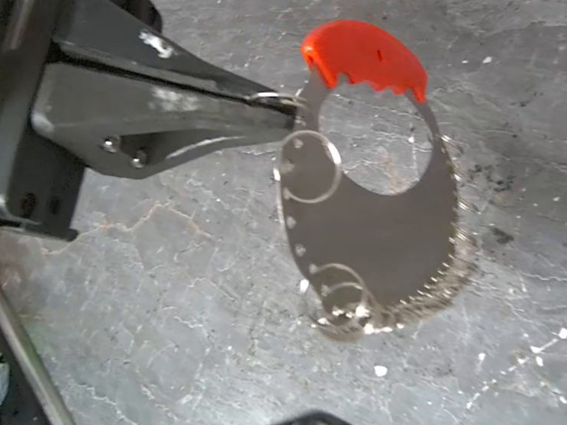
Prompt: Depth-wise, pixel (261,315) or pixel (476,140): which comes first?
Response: pixel (476,140)

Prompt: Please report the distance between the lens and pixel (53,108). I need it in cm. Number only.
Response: 16.2

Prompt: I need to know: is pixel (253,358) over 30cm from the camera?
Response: Yes

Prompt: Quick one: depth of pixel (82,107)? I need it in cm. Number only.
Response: 16.3

